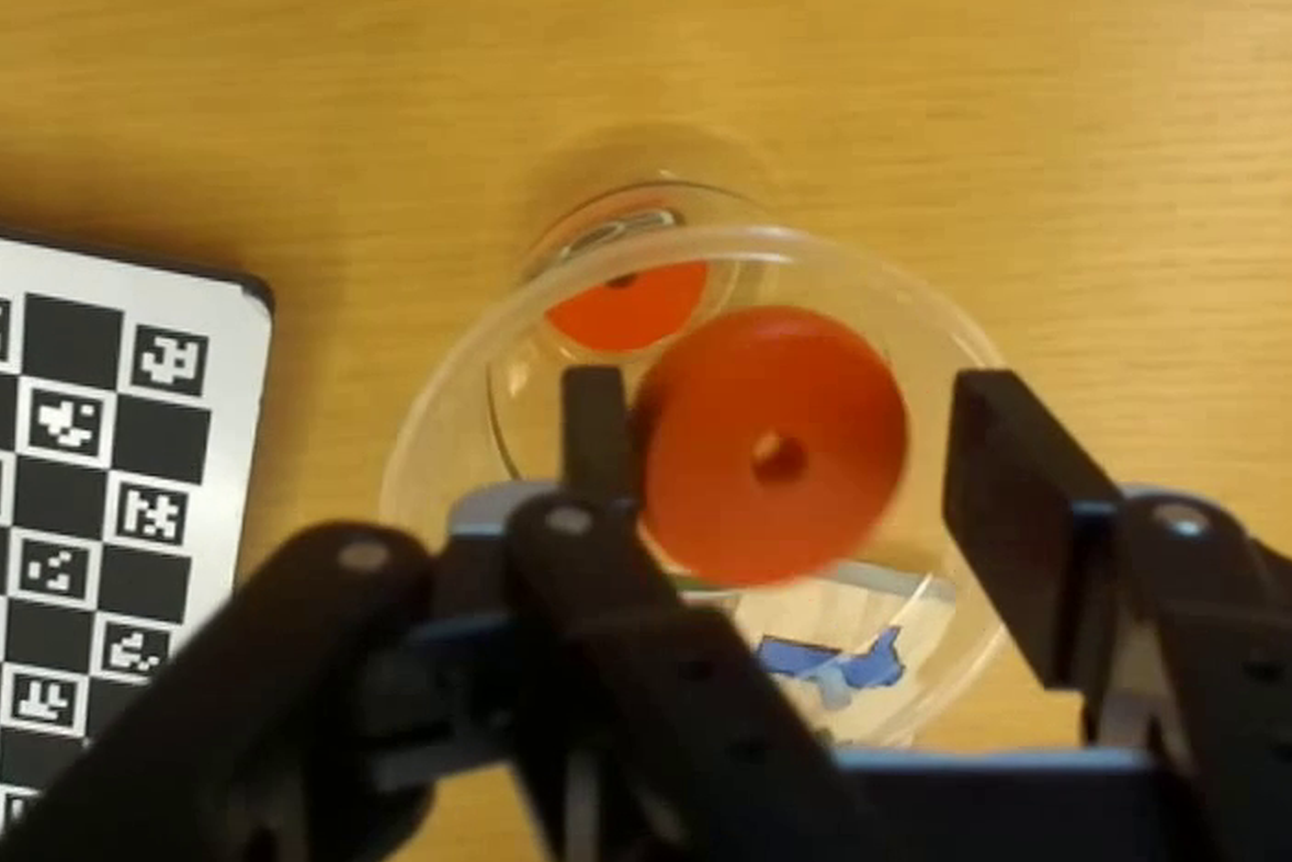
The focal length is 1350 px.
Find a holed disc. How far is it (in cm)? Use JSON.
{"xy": [765, 392], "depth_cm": 16.7}
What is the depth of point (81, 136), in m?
0.28
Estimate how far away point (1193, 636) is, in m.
0.10
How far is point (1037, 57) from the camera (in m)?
0.28
